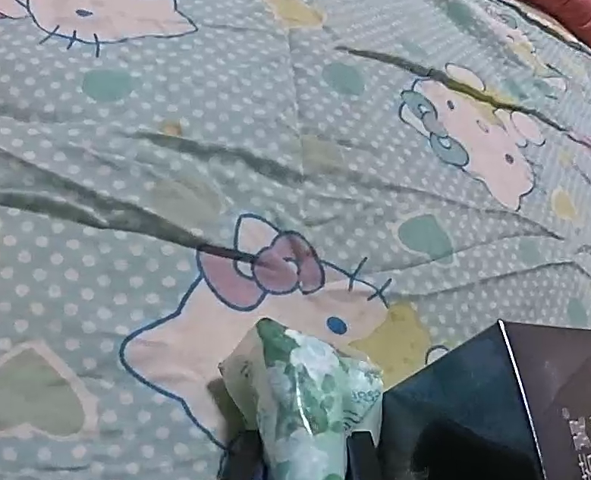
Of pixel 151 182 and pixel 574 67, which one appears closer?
pixel 151 182

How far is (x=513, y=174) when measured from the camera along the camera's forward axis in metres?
0.237

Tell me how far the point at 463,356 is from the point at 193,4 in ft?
0.572

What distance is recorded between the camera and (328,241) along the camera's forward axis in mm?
158

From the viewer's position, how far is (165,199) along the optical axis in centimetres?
13.5

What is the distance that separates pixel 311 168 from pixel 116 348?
9.2 centimetres

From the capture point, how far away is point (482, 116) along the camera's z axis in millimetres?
250

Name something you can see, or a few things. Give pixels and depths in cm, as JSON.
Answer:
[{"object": "bed", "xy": [26, 191], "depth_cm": 11.8}, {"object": "pink quilt", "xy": [579, 0], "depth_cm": 44.2}]

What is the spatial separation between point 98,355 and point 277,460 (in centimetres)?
5.4

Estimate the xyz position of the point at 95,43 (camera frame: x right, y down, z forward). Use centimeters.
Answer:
(-7.2, -7.5, 15.0)

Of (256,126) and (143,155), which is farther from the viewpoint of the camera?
(256,126)

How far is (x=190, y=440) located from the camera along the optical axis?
111mm

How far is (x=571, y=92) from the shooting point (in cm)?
35.5

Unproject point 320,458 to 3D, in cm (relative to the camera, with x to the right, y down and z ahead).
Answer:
(0.5, 4.6, 9.1)

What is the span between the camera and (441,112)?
228 mm

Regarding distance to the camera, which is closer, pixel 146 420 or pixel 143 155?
pixel 146 420

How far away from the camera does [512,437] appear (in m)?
0.084

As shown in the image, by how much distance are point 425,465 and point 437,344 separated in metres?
0.065
